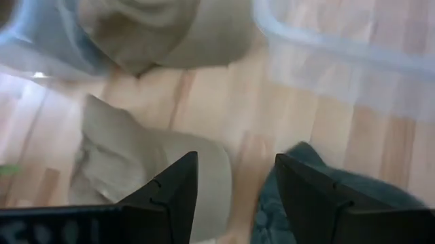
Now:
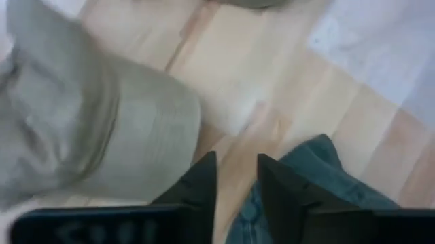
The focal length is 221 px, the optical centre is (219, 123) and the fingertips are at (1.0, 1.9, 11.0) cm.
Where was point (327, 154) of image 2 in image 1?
[310, 157]
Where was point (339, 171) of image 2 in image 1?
[327, 169]
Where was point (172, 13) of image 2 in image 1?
[163, 85]
